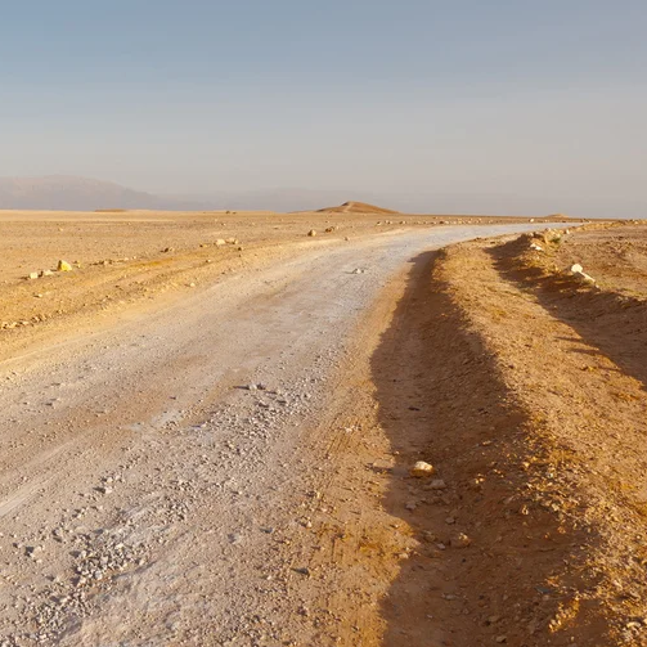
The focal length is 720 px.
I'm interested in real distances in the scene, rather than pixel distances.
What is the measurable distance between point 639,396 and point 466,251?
1510cm

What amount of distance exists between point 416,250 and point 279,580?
813 inches

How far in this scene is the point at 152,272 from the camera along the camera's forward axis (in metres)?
17.5

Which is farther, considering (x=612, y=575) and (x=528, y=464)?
(x=528, y=464)

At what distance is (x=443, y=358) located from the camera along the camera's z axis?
955 centimetres

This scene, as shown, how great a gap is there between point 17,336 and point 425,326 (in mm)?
6308

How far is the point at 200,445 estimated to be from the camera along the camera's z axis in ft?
21.6

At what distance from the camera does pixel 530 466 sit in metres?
5.69

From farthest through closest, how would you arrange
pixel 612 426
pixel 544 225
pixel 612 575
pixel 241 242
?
pixel 544 225, pixel 241 242, pixel 612 426, pixel 612 575

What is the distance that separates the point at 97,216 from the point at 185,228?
13.4 m

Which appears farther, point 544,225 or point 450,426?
point 544,225

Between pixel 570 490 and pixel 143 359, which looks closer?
pixel 570 490

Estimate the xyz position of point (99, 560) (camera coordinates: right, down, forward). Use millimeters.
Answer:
(-1434, 1516, 4614)

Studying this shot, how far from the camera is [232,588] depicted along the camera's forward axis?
433 cm

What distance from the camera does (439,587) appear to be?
4456 millimetres

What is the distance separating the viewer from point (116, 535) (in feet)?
16.2

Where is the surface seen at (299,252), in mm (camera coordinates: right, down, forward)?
(-774, -2239, 22771)

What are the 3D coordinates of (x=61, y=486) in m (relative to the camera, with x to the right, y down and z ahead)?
(-2.07, 1.29, 5.69)

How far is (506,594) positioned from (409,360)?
5.62 metres

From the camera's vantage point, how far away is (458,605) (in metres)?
4.27

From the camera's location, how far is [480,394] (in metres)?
7.65

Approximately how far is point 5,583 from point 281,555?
1.69m

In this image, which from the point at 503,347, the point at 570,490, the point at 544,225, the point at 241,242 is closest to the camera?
the point at 570,490
